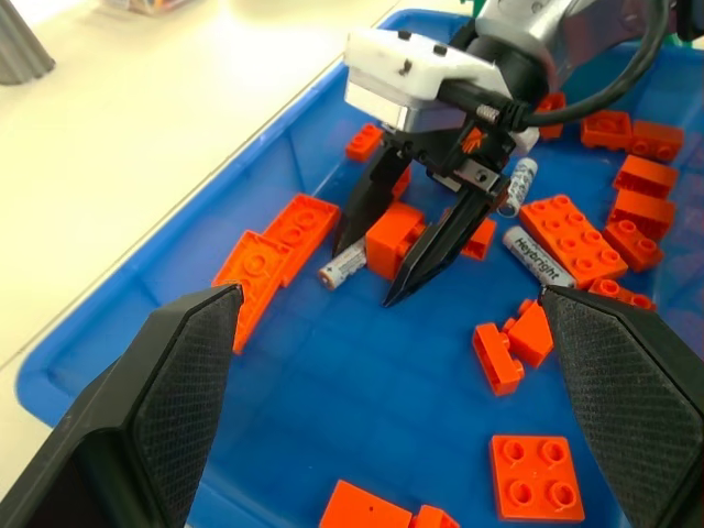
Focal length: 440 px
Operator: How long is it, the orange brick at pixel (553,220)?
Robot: roughly 2.3 in
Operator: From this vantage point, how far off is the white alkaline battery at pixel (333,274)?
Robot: roughly 9.2 in
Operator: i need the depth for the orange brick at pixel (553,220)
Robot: roughly 9.6 in
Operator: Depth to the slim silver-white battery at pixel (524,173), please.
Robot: roughly 10.6 in
